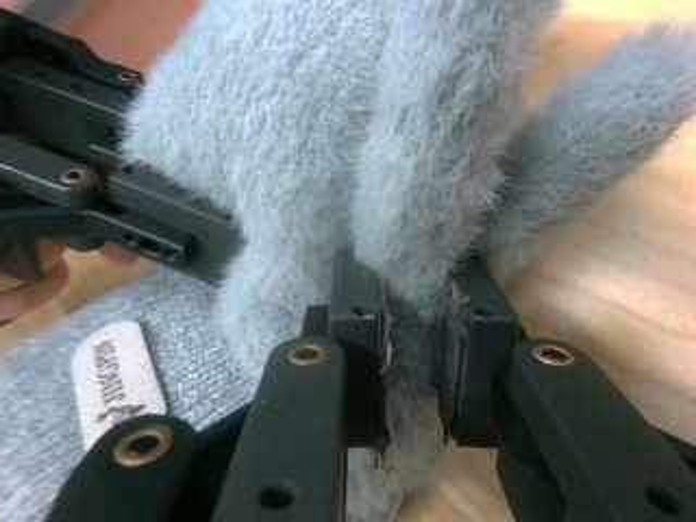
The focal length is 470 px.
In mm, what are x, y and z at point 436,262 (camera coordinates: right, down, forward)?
(16, 0, 86)

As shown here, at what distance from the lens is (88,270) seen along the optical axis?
242 mm

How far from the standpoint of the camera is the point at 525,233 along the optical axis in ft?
0.300

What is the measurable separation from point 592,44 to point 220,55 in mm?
162

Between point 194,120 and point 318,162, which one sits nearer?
point 318,162

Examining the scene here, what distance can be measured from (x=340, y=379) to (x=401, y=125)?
0.138 ft

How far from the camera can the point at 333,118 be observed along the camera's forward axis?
8.6 cm

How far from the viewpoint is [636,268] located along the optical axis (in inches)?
5.35

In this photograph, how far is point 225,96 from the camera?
0.090 meters

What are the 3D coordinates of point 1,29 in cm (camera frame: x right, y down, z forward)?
(-10.4, -7.0, 14.3)

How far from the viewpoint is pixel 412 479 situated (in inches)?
3.96

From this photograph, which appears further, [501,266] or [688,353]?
[688,353]

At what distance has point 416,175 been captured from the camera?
0.079 meters

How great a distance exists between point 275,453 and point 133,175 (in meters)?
0.093

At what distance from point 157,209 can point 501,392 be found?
0.088m

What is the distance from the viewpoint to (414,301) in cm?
8.9

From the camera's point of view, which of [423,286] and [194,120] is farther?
[194,120]
